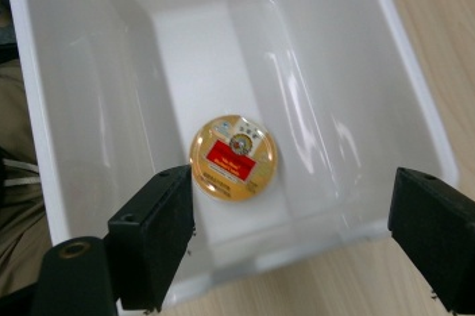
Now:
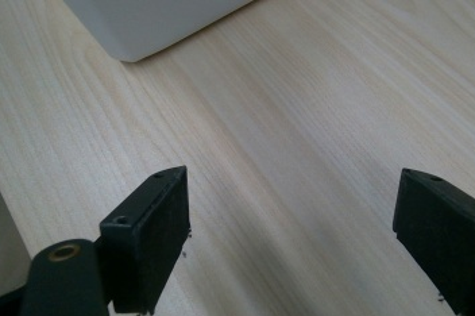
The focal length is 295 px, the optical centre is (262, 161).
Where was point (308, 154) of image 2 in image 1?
out of view
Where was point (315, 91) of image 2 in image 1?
[282, 300]
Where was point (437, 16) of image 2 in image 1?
[381, 269]
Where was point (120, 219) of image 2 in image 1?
on the gripper
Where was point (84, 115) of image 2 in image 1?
hidden
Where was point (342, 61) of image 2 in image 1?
[306, 284]
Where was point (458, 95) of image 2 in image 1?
out of view
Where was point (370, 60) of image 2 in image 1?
[324, 288]
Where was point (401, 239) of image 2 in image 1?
on the gripper
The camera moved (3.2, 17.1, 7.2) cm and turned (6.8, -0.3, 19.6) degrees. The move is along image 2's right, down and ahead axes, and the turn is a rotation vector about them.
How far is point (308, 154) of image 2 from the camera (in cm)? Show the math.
In image 1: out of view, so can't triangulate
Depth by eye ≈ 14.8 cm
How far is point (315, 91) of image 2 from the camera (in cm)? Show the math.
In image 1: (282, 300)
Lens distortion: small
Without the rotation = (282, 300) rotated by (-6.8, 0.3, -19.6) degrees = (339, 329)
Parallax in y = 329 - 91 = 238 px
Pixels from centre = 329 - 161 = 168 px
Depth = (focal length · move down - pixels from centre · move ahead) / parallax = (295 · 17.1 - 168 · 7.2) / 238 = (5044.5 - 1209.6) / 238 = 3834.9 / 238 = 16.1 cm
